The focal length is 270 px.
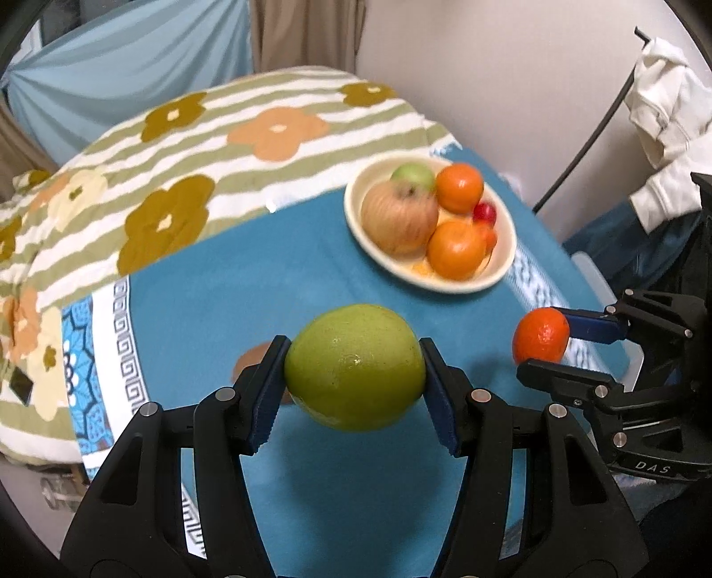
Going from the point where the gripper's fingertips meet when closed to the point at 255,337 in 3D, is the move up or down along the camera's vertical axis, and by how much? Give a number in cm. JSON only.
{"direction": "down", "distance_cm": 2.2}

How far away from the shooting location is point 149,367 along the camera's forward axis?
0.19m

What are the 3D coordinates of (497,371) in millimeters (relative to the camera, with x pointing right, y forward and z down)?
(139, 227, 96)

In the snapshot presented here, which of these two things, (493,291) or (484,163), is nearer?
(493,291)

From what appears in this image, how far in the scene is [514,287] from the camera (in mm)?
280

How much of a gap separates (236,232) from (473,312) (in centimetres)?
26.6

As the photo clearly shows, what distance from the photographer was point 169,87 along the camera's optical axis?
2.845ft

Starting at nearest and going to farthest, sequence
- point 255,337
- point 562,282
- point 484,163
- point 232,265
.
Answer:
1. point 255,337
2. point 232,265
3. point 562,282
4. point 484,163

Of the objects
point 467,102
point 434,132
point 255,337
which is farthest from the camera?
point 467,102

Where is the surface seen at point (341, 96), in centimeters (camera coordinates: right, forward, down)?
(-4.5, 82.9, -62.3)

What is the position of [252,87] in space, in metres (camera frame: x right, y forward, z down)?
(-0.375, 0.796, -0.684)

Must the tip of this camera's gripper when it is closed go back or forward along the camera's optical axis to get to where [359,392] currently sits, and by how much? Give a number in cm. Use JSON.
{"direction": "back", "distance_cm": 4.8}

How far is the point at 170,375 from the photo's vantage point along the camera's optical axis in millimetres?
192

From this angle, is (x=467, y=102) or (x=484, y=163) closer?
(x=484, y=163)

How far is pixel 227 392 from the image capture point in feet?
0.24

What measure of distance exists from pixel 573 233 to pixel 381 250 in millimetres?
799

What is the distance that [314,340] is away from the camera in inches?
3.61

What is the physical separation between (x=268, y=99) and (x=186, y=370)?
2.932 feet

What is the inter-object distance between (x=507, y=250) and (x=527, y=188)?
2.245ft

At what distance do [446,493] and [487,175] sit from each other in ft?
1.36

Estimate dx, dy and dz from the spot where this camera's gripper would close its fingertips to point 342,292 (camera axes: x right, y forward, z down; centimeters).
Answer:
(-1.1, 12.4, -1.6)

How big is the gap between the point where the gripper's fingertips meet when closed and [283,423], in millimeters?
118

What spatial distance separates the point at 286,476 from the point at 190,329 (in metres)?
0.15

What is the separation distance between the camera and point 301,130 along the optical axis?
0.69 meters

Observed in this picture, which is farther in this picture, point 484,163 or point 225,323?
point 484,163

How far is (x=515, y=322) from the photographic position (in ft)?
0.84

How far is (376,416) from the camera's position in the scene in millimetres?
84
